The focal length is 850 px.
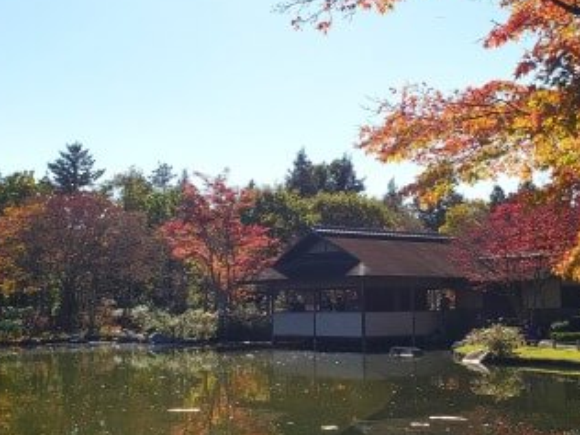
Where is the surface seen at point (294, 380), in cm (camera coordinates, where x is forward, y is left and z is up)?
(1991, -11, -376)

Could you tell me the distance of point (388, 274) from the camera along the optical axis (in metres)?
28.9

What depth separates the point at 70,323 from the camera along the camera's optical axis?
36.2 meters

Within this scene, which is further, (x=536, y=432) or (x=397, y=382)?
(x=397, y=382)

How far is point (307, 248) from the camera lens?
3244cm

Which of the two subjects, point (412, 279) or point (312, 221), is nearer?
point (412, 279)

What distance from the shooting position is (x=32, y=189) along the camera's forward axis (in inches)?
1752

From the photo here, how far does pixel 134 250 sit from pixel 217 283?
4.81 m

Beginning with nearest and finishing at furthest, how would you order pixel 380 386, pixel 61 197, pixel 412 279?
1. pixel 380 386
2. pixel 412 279
3. pixel 61 197

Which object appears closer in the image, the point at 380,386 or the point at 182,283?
the point at 380,386

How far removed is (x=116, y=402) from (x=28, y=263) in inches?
836

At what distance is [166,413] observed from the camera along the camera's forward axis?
47.9ft

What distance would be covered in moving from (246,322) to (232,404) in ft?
55.2

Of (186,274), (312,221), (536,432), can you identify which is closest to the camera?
(536,432)

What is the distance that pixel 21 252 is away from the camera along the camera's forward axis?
35.5 meters

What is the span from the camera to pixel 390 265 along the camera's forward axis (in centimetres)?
2991

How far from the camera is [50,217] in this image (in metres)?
34.9

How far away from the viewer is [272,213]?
4752cm

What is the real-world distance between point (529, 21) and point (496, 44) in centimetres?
38

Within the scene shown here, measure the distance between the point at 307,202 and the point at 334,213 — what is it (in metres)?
2.87

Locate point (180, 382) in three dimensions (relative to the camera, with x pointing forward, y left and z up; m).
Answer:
(19.62, 2.48, -3.74)

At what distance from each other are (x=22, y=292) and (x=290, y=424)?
2902cm

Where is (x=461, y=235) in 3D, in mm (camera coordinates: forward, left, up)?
(31433, -6362, -665)
